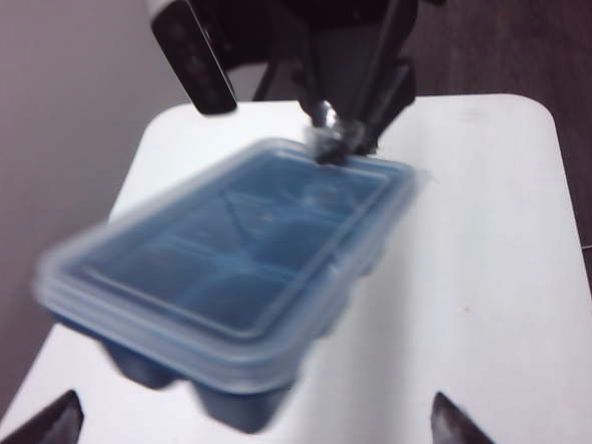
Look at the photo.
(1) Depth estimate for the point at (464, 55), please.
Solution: The depth of the point at (464, 55) is 1995 mm.
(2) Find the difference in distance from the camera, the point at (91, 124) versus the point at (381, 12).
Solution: The point at (91, 124) sits deeper in the scene than the point at (381, 12), by 694 mm.
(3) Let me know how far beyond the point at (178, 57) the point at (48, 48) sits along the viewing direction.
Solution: Relative to the camera, the point at (48, 48) is deeper than the point at (178, 57) by 555 mm.
